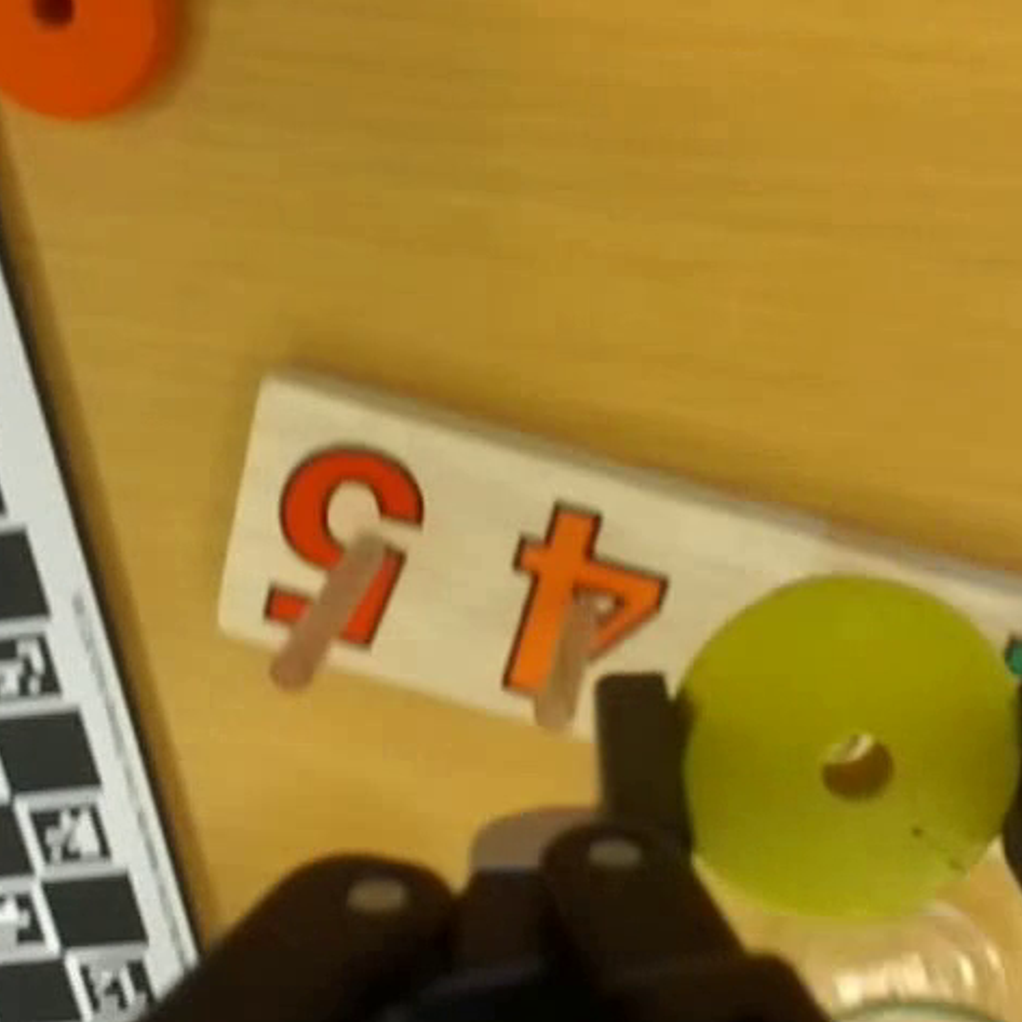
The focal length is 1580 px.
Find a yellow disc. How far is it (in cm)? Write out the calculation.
Position in the image: (785, 662)
Opposite edges: (849, 575), (849, 921)
Size in the image = 921 - 575 = 346 px
True size ≈ 3.7 cm
Distance from the camera = focal length * true size / size in the image = 1580 * 3.7 / 346 = 16.9 cm
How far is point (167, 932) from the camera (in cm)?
34.1
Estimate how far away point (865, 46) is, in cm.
25.6
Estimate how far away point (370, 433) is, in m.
0.284
